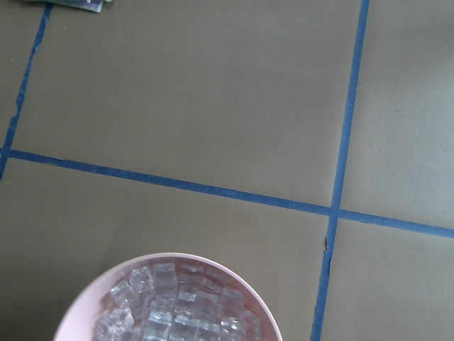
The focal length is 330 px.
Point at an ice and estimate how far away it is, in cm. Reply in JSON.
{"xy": [122, 293], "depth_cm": 32.4}
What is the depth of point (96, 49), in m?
0.419
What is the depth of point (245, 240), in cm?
38.2
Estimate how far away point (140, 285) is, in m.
0.325
